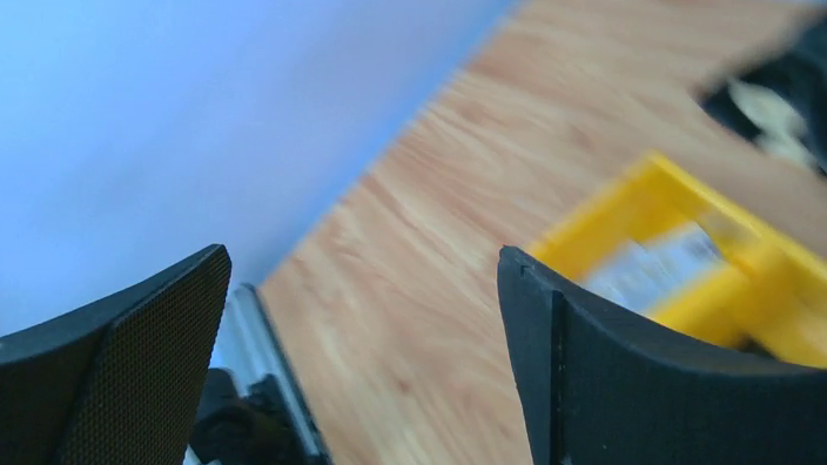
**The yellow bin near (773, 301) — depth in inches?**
14.5 in.

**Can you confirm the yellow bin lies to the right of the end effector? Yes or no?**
Yes.

